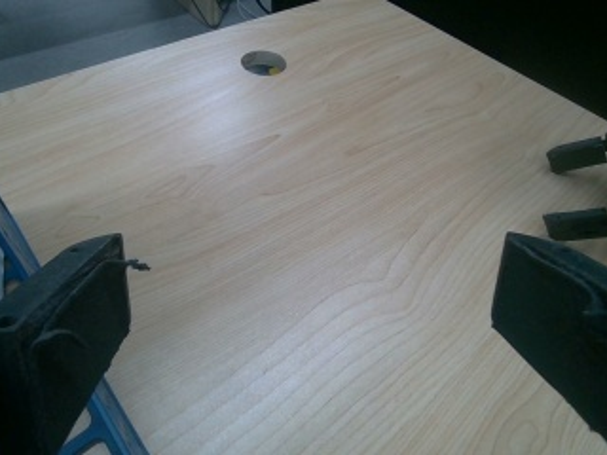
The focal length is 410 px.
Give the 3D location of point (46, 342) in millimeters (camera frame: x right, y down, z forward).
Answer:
(-39, 18, 59)

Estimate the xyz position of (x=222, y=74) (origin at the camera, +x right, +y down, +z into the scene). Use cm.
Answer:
(-8.5, -15.9, 42.1)

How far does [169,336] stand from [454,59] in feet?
1.51

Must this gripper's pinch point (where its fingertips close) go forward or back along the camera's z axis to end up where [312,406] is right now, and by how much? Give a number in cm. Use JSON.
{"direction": "forward", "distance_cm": 12.1}

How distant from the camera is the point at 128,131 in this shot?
34.7 cm

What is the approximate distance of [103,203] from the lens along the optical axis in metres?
0.30

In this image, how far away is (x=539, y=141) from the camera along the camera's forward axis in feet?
1.41

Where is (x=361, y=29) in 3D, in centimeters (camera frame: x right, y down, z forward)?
(7.2, -25.1, 52.6)

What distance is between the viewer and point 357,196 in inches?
13.46

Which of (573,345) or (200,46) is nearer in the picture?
(573,345)

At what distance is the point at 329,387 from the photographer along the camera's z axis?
0.24m

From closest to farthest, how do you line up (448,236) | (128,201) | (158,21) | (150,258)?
(150,258) < (128,201) < (448,236) < (158,21)

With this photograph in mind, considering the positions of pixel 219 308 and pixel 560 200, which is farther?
pixel 560 200

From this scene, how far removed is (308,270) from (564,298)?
0.713ft

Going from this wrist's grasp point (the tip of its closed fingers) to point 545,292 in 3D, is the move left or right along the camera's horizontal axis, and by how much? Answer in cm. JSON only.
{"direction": "right", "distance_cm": 4.5}

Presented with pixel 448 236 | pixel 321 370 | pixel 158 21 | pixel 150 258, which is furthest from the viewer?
pixel 158 21

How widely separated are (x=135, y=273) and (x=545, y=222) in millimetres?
307

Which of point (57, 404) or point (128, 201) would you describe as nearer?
point (57, 404)

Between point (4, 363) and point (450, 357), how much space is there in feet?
0.85

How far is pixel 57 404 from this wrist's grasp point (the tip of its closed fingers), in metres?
0.07

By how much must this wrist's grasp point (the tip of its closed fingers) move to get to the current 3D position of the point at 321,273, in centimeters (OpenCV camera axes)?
(1.2, 2.6, 17.6)

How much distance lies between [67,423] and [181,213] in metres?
0.25

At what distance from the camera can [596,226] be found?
1.029ft

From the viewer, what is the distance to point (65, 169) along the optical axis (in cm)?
31.0

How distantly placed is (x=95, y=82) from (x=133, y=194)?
0.518 ft

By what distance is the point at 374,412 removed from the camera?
0.24 m

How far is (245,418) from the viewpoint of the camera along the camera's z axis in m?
0.22
